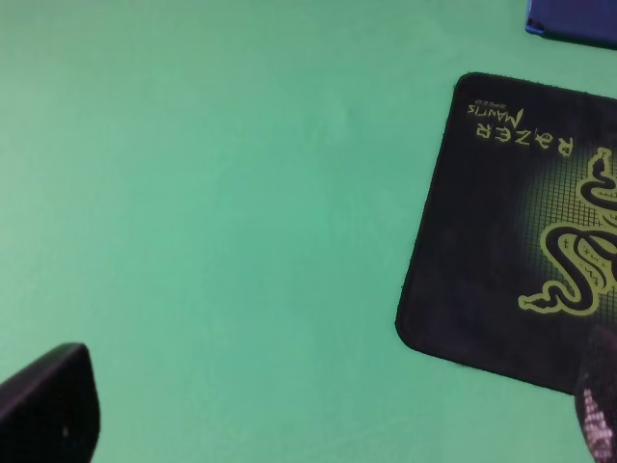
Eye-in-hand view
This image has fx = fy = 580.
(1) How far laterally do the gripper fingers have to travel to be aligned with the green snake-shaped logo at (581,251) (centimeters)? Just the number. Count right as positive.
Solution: 17.8
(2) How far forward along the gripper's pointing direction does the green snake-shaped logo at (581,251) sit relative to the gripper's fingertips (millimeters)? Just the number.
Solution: 256
